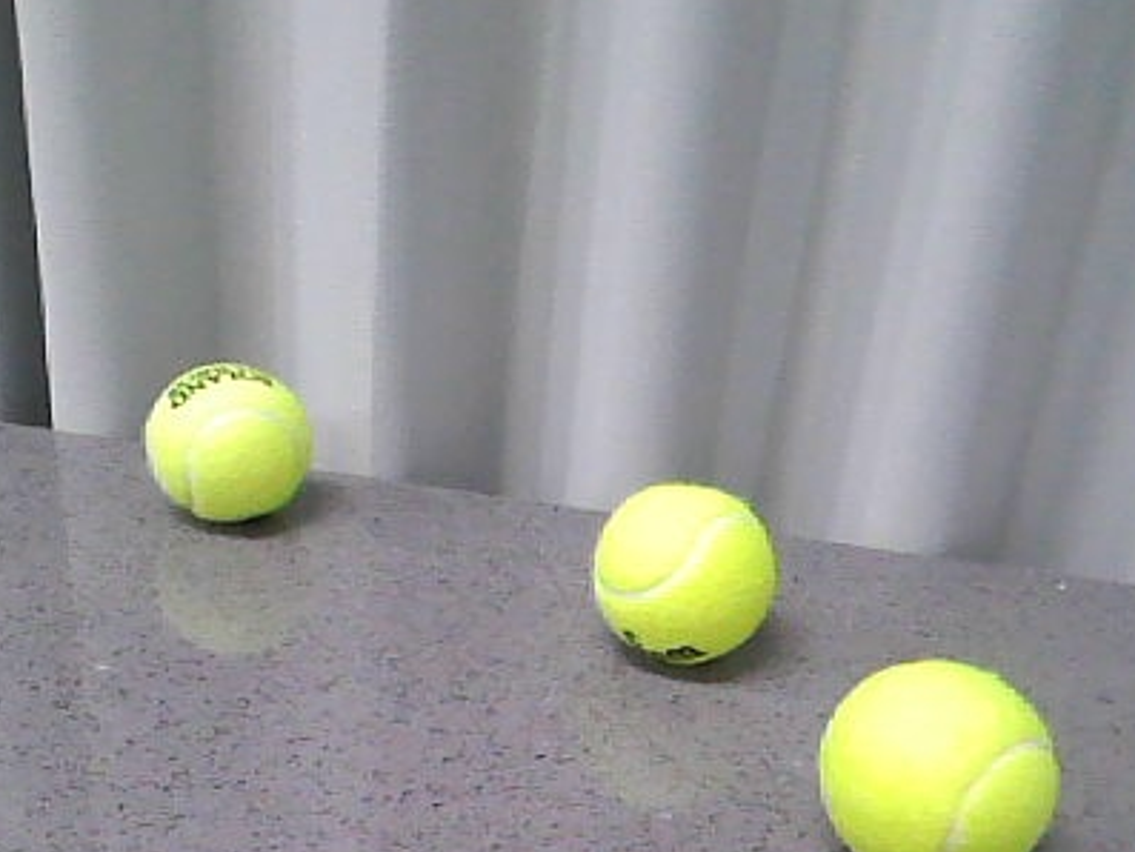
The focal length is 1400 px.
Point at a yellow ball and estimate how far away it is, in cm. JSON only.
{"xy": [939, 756], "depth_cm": 39.1}
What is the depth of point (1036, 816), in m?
0.40
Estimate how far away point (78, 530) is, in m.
0.59
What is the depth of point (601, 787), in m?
0.46
